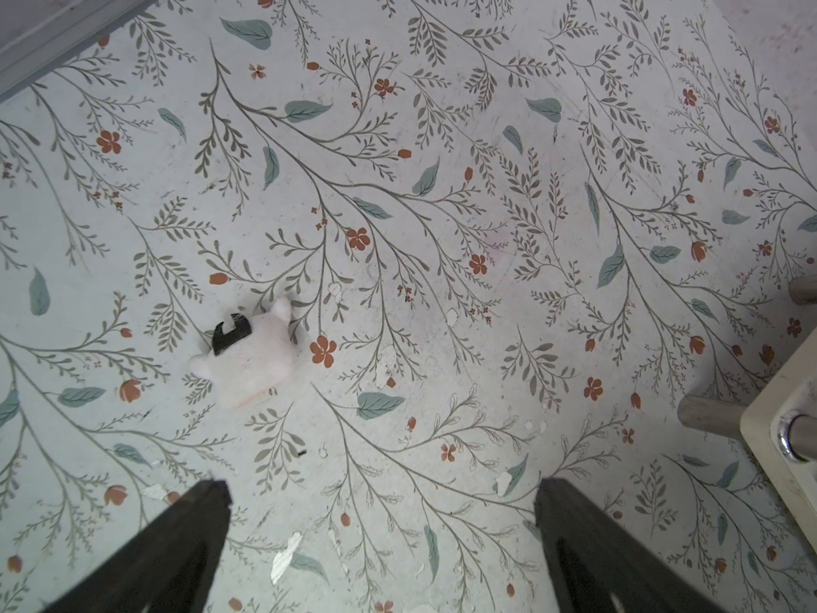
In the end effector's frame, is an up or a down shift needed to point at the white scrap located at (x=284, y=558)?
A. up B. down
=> B
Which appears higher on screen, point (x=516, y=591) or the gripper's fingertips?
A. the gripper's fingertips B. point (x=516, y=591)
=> A
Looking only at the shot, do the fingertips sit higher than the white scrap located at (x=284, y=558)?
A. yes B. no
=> A
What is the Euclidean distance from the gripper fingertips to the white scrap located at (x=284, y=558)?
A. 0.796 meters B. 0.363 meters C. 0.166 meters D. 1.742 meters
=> C
